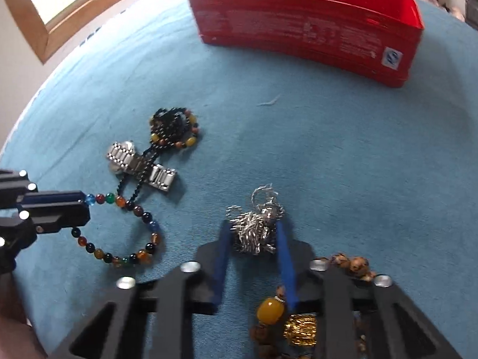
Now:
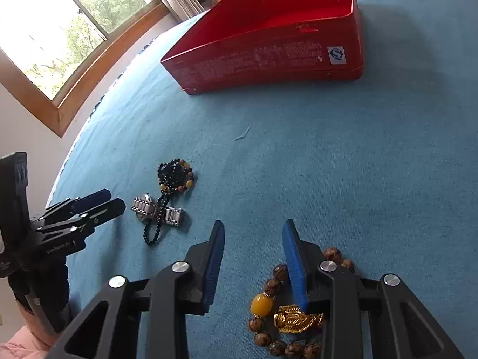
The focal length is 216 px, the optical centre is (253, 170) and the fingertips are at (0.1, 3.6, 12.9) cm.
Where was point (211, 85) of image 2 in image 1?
[237, 40]
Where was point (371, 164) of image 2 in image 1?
[407, 177]
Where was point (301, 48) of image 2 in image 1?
[359, 36]
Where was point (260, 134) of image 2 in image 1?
[291, 108]
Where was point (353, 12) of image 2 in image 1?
[421, 26]
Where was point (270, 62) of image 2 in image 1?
[319, 37]
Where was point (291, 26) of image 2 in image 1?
[360, 10]
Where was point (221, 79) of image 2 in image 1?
[252, 36]
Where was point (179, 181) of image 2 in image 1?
[179, 135]
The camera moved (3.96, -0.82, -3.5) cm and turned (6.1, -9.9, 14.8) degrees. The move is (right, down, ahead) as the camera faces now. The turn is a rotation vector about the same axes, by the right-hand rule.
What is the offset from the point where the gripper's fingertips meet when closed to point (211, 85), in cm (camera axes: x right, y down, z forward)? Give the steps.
Same point in image 1: (237, 40)
Lens distortion: too large to triangulate
Estimated depth: about 25.9 cm
Right of the camera: about -5.3 cm
Down from the camera: about -11.0 cm
Offset = (right, down, depth) - fingertips = (-5.3, -11.0, 25.9) - (0.1, 3.6, 12.9) = (-5.4, -14.6, 13.0) cm
Between the fingers? no
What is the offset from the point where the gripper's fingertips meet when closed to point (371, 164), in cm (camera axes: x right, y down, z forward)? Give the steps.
Same point in image 1: (407, 177)
Lens distortion: too large to triangulate
Estimated depth: about 13.6 cm
Right of the camera: about 8.4 cm
Down from the camera: about -0.5 cm
Offset = (right, down, depth) - fingertips = (8.4, -0.5, 13.6) - (0.1, 3.6, 12.9) = (8.3, -4.1, 0.7) cm
Between the fingers? no
